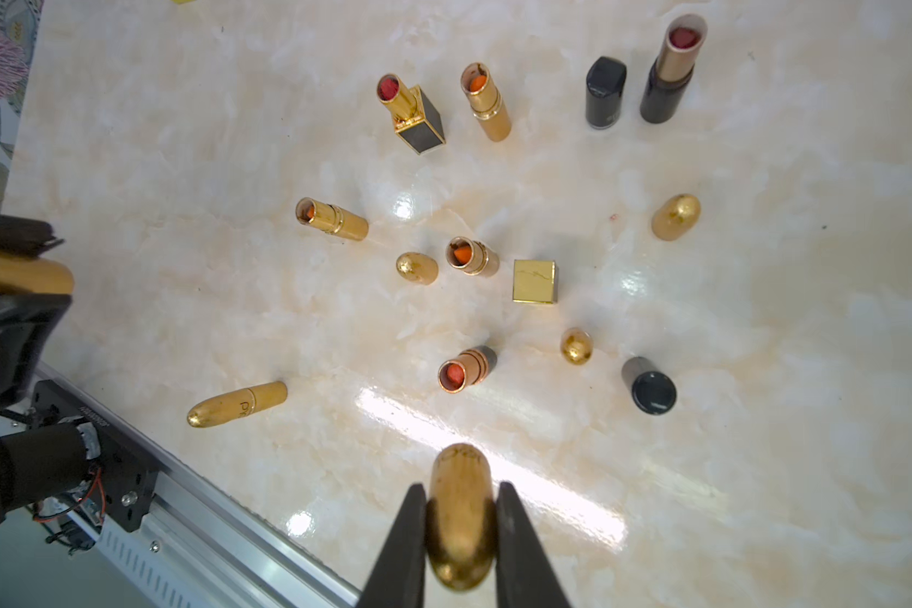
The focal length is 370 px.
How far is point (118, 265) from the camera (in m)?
0.38
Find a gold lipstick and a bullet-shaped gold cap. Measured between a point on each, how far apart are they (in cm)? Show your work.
Gold lipstick: pixel (481, 92), depth ~ 19.6 cm
Bullet-shaped gold cap: pixel (238, 403), depth ~ 26.1 cm
Gap in the image plane ~ 24.2 cm
Depth gap = 26.1 - 19.6 = 6.5 cm
Straight-line distance = sqrt(gap in the image plane**2 + depth gap**2) = sqrt(24.2**2 + 6.5**2) = 25.1 cm
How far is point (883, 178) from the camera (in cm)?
18.6
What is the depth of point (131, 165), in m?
0.38
